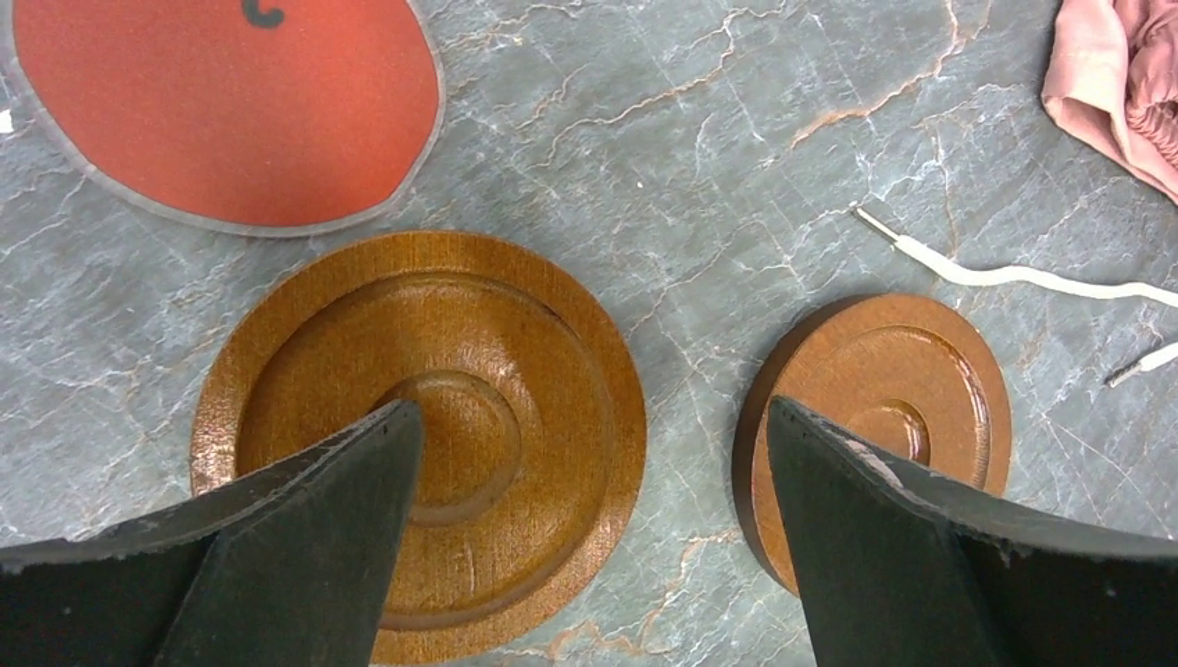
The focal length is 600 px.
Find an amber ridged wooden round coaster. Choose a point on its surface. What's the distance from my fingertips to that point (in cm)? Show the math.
Where the fingertips would meet: at (590, 410), depth ≈ 14.9 cm
Amber ridged wooden round coaster: at (435, 318), depth ≈ 14.9 cm
Ahead = object depth - fingertip depth = 14.9 - 14.9 = 0.0 cm
Right of the fingertips ≈ -3.8 cm
Down from the fingertips ≈ -2.3 cm
Straight-line distance = √(ahead² + right² + down²) = √(0.0² + (-3.8)² + (-2.3)²) = 4.4 cm
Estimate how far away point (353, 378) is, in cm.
14.4
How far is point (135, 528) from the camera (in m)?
0.07
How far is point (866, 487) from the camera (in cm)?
9.3
